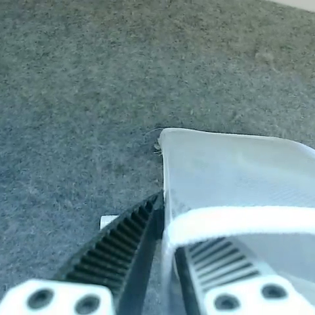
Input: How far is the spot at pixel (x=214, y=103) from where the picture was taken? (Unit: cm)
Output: 29.3 cm
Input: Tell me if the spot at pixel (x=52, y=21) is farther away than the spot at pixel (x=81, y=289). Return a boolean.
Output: true
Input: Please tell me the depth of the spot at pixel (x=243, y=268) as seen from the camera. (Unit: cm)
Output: 8.6 cm
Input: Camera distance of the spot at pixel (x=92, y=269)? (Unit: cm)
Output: 8.7 cm
